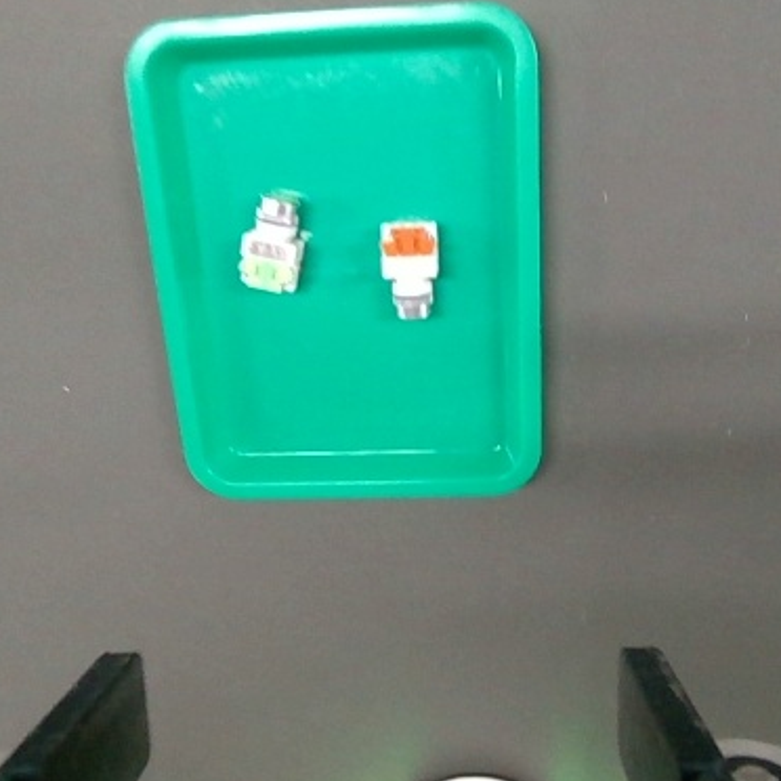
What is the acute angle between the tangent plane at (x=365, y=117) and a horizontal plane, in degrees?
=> 1°
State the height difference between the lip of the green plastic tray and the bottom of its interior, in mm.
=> 28 mm
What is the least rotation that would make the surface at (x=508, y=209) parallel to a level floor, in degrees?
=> 57°
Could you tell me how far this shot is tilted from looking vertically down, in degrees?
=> 20°
